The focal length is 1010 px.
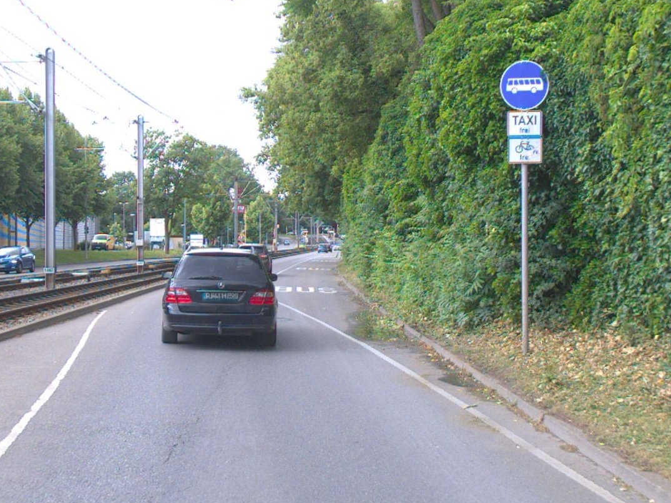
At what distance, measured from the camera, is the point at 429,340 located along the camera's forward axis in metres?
16.6

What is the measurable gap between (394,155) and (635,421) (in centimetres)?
1836

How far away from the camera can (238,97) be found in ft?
114

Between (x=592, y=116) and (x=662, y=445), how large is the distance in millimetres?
5700

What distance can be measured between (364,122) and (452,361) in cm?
2129

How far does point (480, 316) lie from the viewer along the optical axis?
15.8m

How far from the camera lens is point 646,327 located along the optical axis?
468 inches

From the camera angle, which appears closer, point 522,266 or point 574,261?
point 574,261

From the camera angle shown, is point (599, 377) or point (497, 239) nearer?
point (599, 377)

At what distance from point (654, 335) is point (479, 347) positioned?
115 inches

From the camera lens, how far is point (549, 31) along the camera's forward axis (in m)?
13.1

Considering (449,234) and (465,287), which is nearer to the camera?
(465,287)

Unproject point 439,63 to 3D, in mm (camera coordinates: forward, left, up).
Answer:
(15195, -1542, 2682)

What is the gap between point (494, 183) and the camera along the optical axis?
14.1 metres

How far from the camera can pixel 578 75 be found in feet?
39.3

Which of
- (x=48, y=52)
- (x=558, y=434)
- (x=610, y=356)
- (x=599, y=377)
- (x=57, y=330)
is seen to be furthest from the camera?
(x=48, y=52)

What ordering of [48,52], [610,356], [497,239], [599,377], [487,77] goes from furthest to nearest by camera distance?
[48,52] → [497,239] → [487,77] → [610,356] → [599,377]

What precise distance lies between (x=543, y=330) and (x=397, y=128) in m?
12.5

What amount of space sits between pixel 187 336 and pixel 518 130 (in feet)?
19.1

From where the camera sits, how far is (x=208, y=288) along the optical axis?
46.7 feet

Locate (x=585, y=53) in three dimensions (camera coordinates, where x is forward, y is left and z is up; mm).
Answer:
(11033, -2691, 2037)

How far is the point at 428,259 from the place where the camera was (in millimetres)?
19118

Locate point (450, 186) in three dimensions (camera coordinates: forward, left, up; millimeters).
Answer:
(18590, -2108, 1142)
